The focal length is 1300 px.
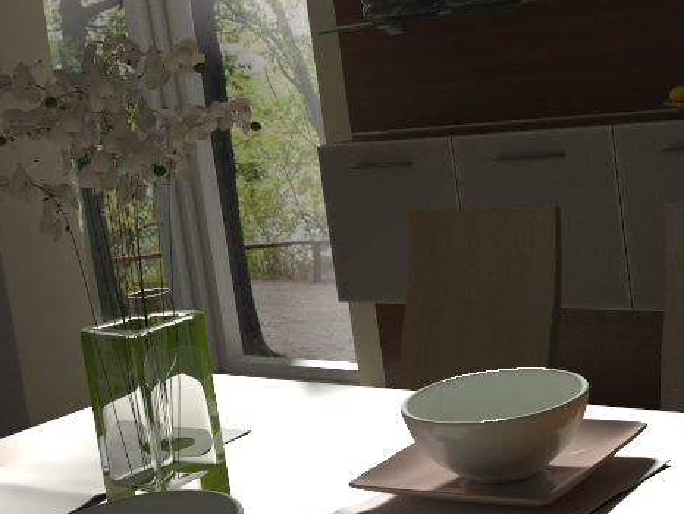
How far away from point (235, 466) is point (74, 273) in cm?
368

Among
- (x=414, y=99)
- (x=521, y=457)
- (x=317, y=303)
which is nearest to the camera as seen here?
(x=521, y=457)

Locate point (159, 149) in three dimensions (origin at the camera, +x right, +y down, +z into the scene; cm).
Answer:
(-21, -13, 153)

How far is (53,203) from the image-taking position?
1.66 m

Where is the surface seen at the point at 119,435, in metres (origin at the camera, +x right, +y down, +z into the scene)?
(-0.27, 0.22, 1.65)

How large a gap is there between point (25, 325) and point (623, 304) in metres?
2.47

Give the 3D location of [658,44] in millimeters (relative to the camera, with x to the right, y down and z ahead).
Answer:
(1000, -672, 4027)

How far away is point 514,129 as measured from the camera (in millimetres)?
4142

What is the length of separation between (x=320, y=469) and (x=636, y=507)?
0.48 metres

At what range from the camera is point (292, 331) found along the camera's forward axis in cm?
568

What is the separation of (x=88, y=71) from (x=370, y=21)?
9.53 ft

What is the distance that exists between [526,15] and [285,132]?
1441 millimetres

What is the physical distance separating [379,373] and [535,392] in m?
3.55

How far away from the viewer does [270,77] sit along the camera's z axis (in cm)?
546

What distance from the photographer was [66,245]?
5378mm

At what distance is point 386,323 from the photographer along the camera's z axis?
16.7 ft

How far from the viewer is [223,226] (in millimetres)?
5847

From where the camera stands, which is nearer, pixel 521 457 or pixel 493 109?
pixel 521 457

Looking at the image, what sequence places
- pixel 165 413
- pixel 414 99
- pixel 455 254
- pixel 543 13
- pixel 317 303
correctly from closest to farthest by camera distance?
pixel 165 413 → pixel 455 254 → pixel 543 13 → pixel 414 99 → pixel 317 303

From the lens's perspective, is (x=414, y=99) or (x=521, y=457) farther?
(x=414, y=99)

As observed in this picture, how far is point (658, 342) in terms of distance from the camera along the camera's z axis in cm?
425

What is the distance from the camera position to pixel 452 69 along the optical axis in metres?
4.60

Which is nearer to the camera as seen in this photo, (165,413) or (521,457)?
(521,457)
